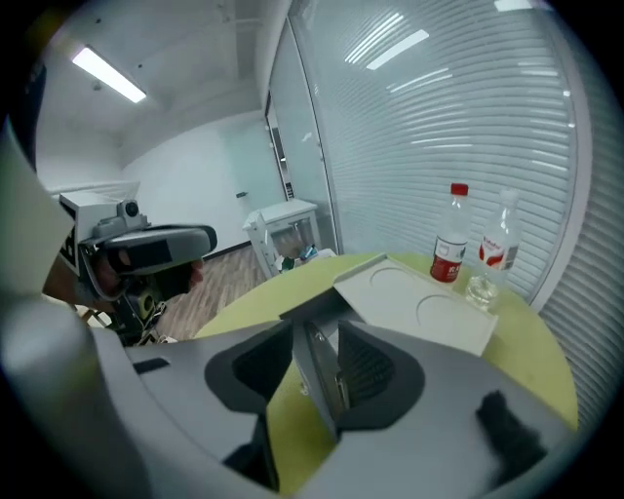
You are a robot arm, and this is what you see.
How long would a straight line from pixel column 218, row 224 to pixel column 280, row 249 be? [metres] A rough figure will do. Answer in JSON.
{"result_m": 1.3}

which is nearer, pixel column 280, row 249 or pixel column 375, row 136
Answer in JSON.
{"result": "pixel column 375, row 136"}

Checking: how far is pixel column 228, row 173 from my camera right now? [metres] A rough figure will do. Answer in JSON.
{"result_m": 2.3}

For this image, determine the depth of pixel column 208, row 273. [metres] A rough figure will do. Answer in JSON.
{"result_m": 2.1}

